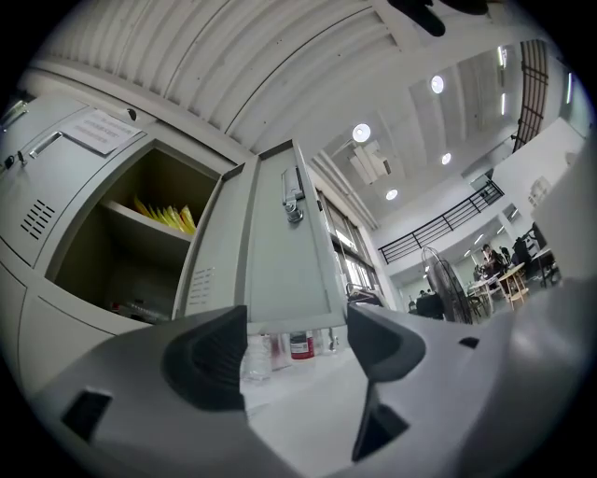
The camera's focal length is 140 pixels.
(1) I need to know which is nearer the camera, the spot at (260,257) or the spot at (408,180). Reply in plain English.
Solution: In the comparison between the spot at (260,257) and the spot at (408,180), the closer to the camera is the spot at (260,257).
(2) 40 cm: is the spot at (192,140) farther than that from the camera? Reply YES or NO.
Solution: YES
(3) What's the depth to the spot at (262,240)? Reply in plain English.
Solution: The spot at (262,240) is at a depth of 15.0 cm.
